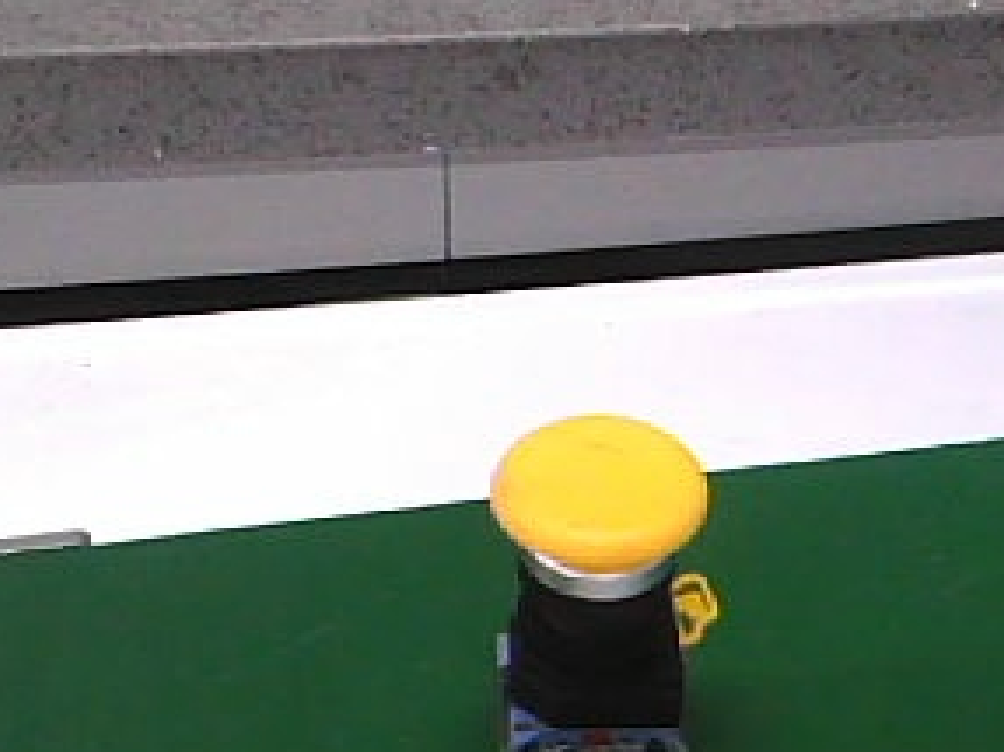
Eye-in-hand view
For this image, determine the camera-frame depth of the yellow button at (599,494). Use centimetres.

30.1 centimetres.

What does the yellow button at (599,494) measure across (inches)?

1.5 inches.

